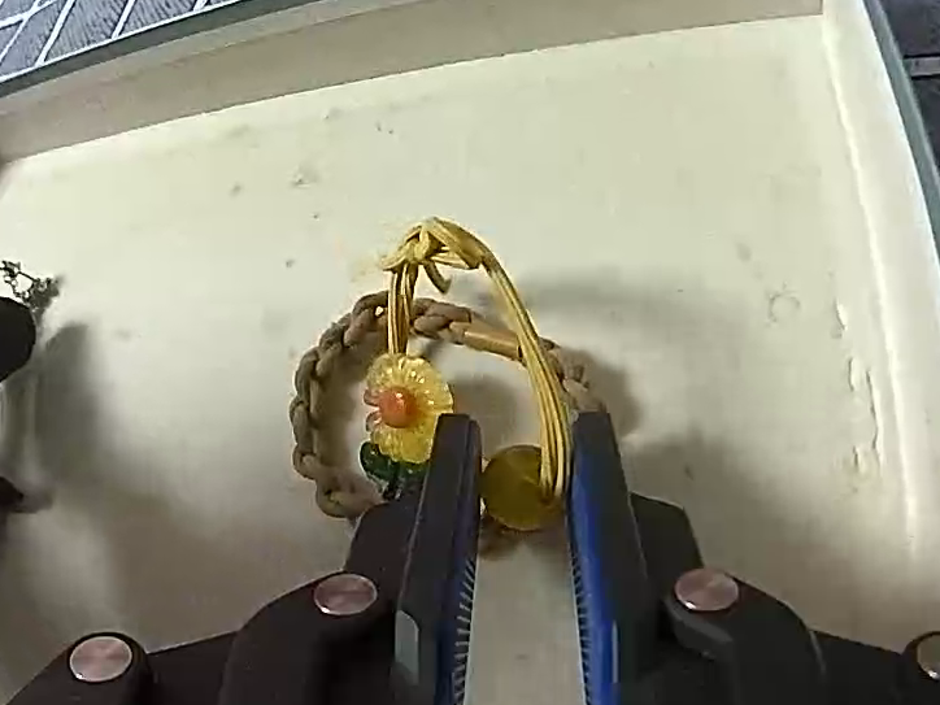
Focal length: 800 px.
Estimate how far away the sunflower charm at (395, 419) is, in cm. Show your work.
Physical span ≈ 1.8 cm
Edges: (381, 451), (423, 360)
Apparent span = sqrt((423 - 381)^2 + (451 - 360)^2) = 100 px
Distance = focal length * physical span / apparent span = 800 * 1.8 / 100 = 14.4 cm
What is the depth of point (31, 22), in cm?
29.1
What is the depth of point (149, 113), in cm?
21.1
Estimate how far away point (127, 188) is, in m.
0.207
